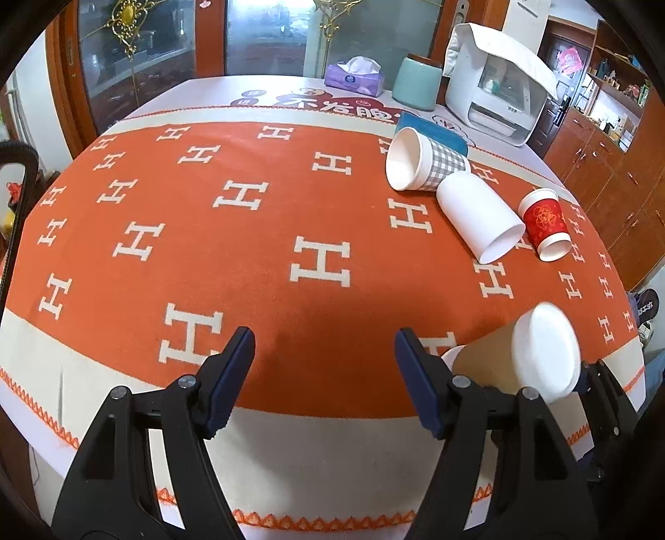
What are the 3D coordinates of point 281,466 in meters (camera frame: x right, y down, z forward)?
(-0.027, 0.125, 0.117)

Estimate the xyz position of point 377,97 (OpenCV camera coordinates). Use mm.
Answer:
(130, -419, 548)

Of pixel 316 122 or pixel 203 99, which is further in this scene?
pixel 203 99

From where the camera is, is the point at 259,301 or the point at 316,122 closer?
the point at 259,301

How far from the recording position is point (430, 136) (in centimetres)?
29.1

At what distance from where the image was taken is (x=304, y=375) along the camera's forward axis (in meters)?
0.16

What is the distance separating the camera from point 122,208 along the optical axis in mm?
222

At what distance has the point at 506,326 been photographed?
0.12 m

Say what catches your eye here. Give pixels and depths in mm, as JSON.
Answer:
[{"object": "red cup", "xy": [545, 224], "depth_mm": 241}, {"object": "purple tissue box", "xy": [355, 77], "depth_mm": 509}, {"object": "checked cup", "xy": [420, 164], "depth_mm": 239}, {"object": "blue box", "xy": [437, 131], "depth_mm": 297}, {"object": "teal canister", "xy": [418, 83], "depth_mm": 485}, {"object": "table", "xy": [291, 449], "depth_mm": 125}]

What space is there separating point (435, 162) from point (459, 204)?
0.05m

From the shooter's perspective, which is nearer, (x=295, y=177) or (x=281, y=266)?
(x=281, y=266)

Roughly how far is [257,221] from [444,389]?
0.681 feet

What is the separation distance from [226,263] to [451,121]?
65.4 cm

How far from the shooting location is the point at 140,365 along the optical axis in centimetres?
13.7

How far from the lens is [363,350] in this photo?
0.17m

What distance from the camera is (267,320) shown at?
0.578 ft

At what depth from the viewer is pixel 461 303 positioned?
20.5cm

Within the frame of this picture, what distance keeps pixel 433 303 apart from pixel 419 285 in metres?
0.02
